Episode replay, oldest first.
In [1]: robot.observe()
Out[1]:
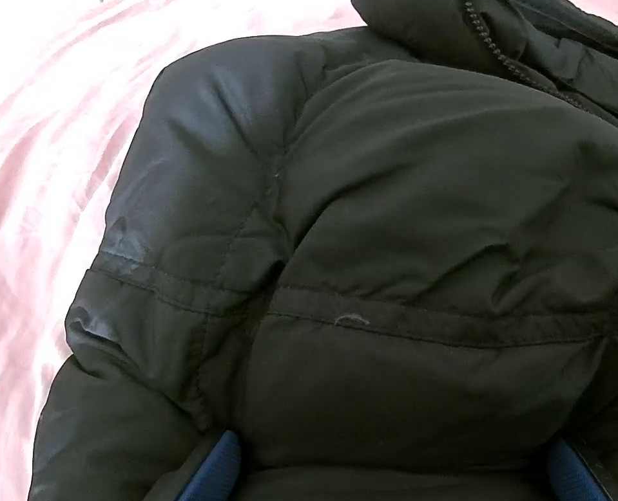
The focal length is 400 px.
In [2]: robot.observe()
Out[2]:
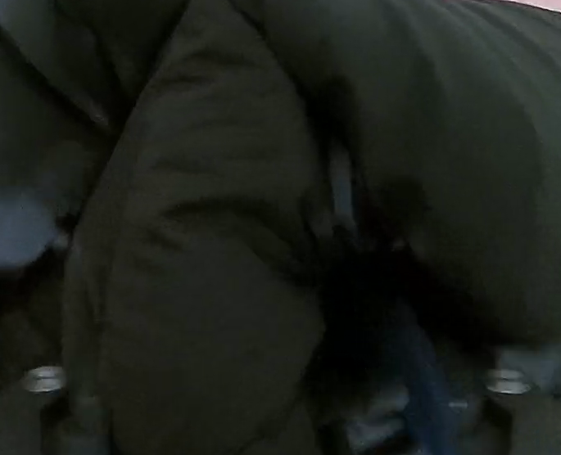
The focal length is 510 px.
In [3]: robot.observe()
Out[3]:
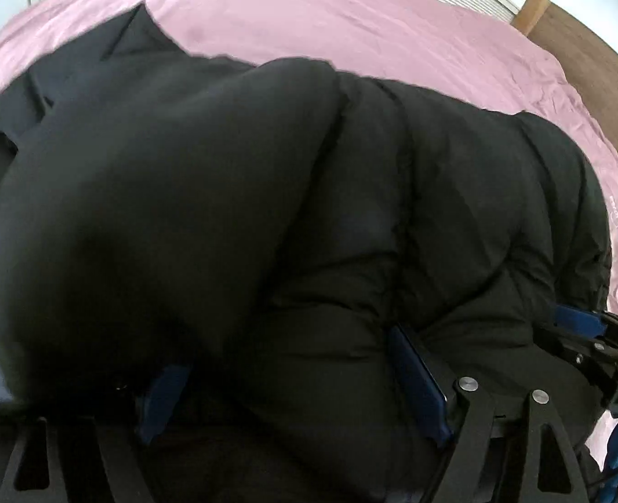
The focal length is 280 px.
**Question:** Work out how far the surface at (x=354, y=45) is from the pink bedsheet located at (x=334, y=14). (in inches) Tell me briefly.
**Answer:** Somewhere around 4.6 in.

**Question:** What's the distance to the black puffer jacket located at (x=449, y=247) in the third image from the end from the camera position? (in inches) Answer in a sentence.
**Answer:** I'd say 3.5 in.

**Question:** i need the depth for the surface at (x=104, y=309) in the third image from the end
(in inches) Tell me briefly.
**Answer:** About 4.5 in from the camera.

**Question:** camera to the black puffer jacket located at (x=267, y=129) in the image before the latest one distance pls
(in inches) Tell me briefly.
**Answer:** 3.5 in.

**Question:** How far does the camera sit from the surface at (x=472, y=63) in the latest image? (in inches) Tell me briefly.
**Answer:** Approximately 15.3 in.

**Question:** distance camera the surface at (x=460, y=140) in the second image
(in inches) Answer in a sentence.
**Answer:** Its depth is about 3.6 in.

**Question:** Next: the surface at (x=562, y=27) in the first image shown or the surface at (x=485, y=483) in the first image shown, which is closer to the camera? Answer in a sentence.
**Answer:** The surface at (x=485, y=483) in the first image shown is in front.

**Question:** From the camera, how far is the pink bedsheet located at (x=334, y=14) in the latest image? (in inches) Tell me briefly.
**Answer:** Estimated at 12.8 in.

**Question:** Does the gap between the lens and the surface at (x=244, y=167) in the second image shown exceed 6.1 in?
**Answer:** no

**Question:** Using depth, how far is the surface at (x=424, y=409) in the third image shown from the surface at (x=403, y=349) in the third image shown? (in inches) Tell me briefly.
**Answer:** Roughly 1.0 in.

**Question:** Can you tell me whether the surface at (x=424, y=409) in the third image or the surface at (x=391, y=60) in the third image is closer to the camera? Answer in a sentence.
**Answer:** Pretty sure it's the surface at (x=424, y=409) in the third image.

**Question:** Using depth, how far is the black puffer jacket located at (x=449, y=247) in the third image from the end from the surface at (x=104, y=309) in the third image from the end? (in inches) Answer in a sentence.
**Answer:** My estimate is 4.1 in.

